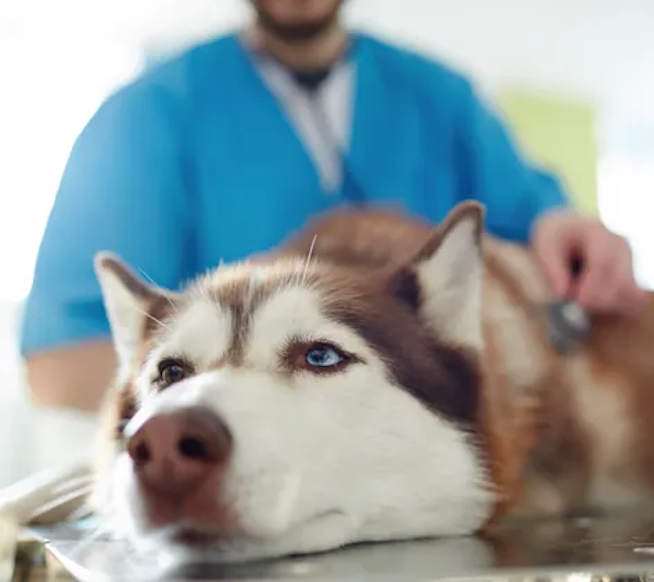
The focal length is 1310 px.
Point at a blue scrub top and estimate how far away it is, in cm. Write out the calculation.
Position in the image: (258, 175)
Edge pixels: (50, 221), (495, 121)
Apparent size = sqrt((495 - 50)**2 + (221 - 121)**2) = 456 px
Real size ~ 52.0 cm
Distance = focal length * real size / apparent size = 1310 * 52.0 / 456 = 149.4 cm
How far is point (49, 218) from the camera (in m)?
1.423
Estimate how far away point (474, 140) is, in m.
1.579
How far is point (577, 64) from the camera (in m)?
1.856
